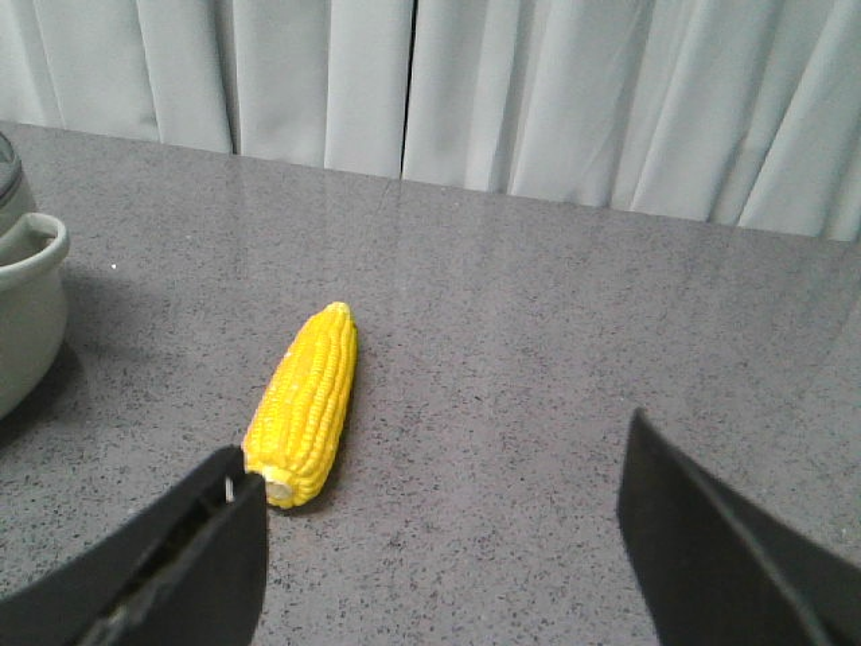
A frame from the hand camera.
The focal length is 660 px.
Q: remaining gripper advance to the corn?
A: Roughly 242 millimetres.
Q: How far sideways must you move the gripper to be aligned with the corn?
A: Left by 74 millimetres.
